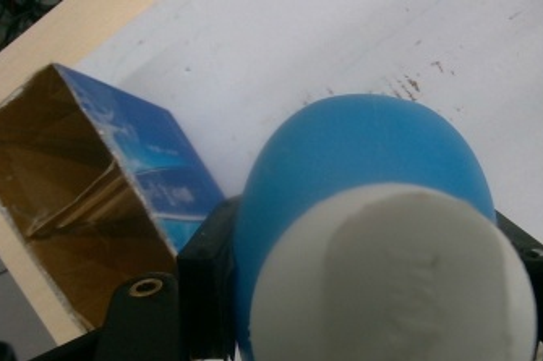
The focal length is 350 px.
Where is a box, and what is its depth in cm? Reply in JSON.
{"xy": [102, 190], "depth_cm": 28.5}
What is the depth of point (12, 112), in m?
0.284
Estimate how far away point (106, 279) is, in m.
0.313
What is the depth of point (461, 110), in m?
0.394
